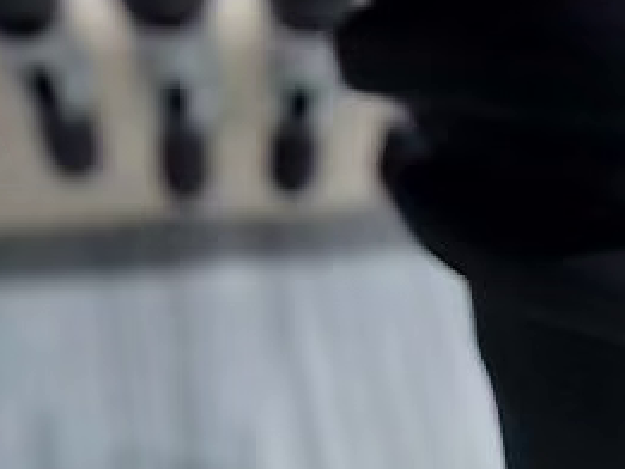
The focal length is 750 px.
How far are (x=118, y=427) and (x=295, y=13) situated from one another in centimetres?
47.6

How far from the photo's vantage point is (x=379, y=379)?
0.631 m

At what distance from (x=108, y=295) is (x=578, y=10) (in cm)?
57.0

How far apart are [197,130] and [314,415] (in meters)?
0.401

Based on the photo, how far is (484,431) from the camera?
63.3cm

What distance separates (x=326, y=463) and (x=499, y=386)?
0.509m

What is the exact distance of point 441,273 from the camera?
2.274 ft

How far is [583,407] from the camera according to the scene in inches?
3.72

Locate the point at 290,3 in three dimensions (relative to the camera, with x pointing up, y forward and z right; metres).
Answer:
(0.038, 0.129, -0.004)

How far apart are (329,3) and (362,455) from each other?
52.2 centimetres

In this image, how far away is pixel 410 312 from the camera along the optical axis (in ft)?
2.188

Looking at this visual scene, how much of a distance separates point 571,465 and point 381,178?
0.046m

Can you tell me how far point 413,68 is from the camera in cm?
8.7

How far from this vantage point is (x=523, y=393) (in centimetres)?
10.1

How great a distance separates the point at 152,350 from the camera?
59.4 centimetres

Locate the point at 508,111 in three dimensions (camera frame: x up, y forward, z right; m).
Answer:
(0.012, 0.081, 0.020)

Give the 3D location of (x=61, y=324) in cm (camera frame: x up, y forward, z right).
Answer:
(-7.2, 58.4, -20.1)

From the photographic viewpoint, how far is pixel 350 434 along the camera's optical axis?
1.980 ft
